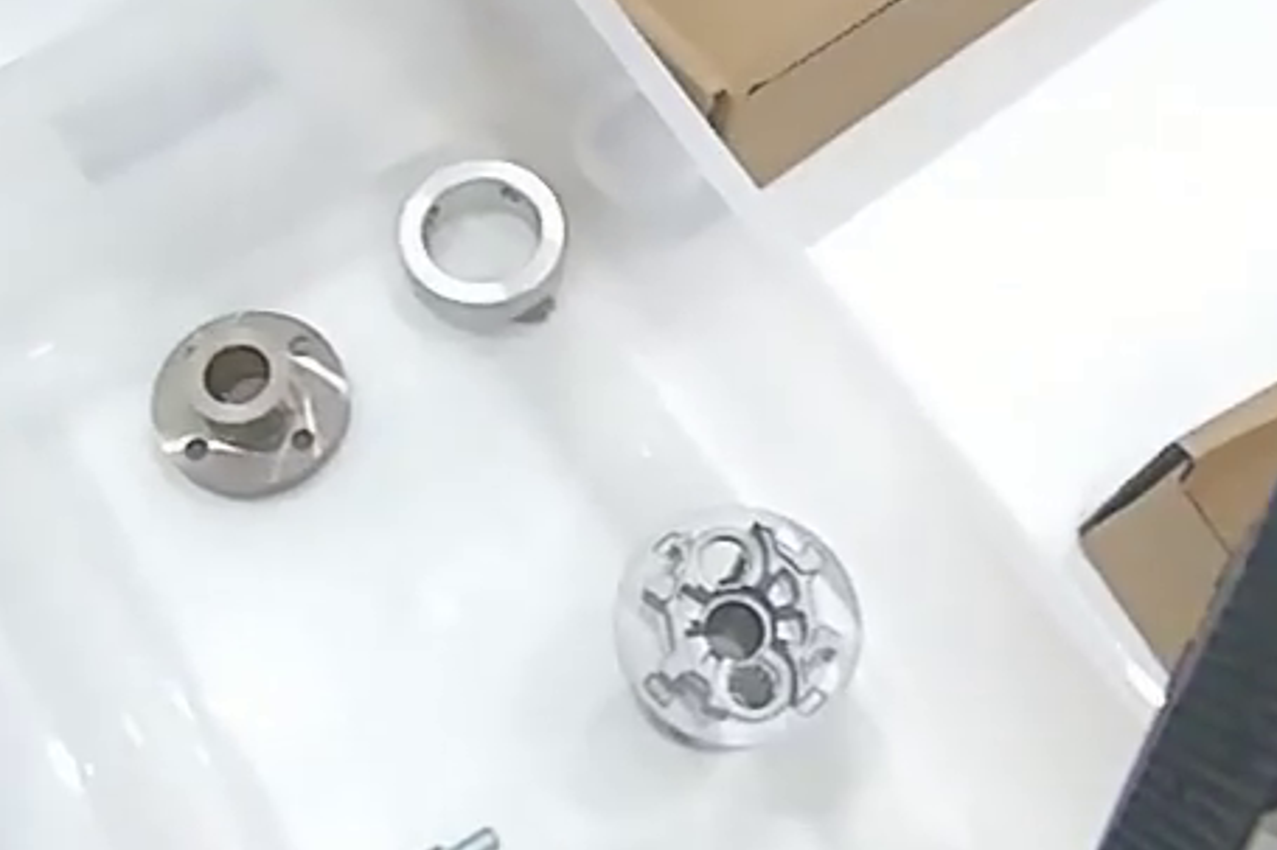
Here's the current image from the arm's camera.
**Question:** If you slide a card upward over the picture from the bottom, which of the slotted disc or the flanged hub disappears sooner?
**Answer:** the slotted disc

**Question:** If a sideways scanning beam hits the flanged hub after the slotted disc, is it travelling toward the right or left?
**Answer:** left

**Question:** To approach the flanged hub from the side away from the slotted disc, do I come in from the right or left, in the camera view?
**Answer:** left

